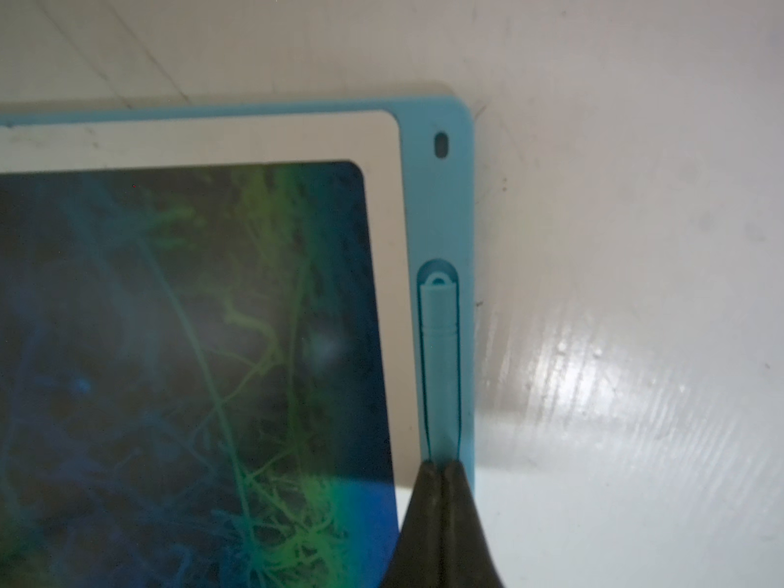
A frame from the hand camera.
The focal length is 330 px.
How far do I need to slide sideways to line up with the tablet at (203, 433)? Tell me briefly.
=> Measured sideways from the fingers, the position of the tablet at (203, 433) is 6.7 centimetres left.
